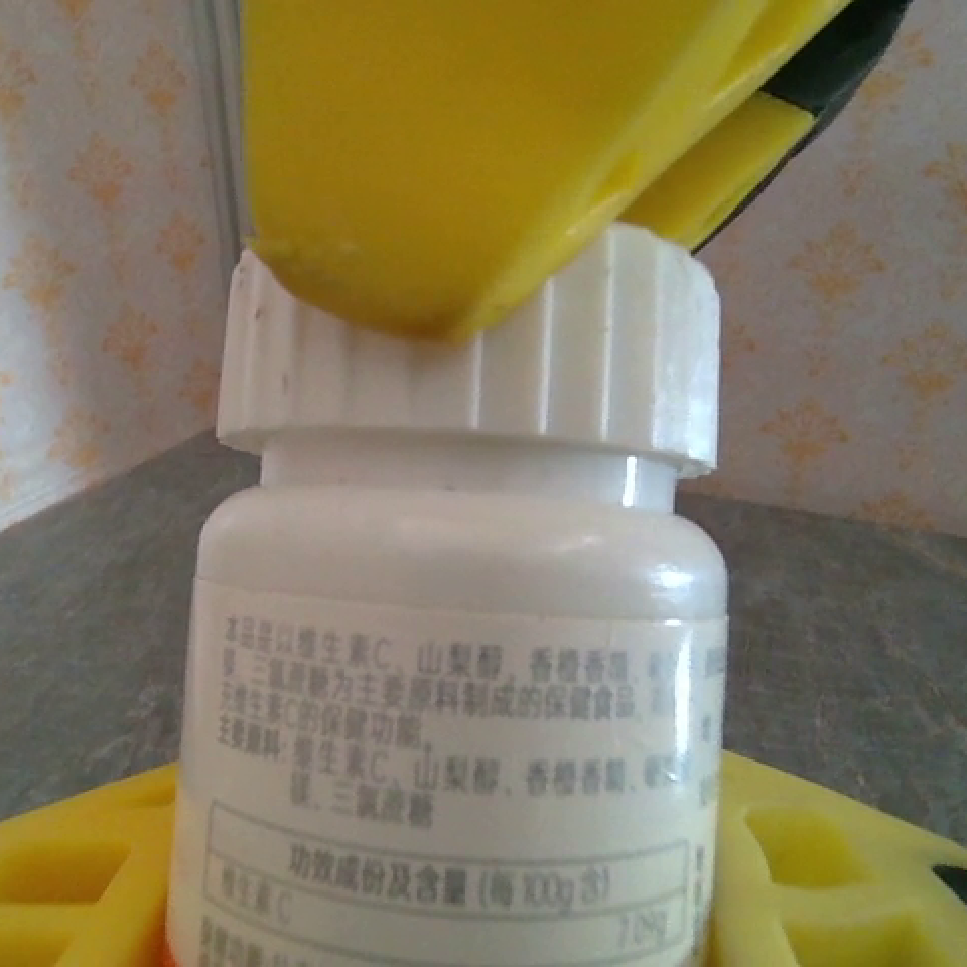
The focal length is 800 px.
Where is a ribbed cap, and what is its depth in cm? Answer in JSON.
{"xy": [605, 363], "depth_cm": 5.6}
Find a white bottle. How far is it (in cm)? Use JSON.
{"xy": [458, 655], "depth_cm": 5.0}
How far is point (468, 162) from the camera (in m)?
0.047
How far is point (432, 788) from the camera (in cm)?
5.0
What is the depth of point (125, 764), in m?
0.345
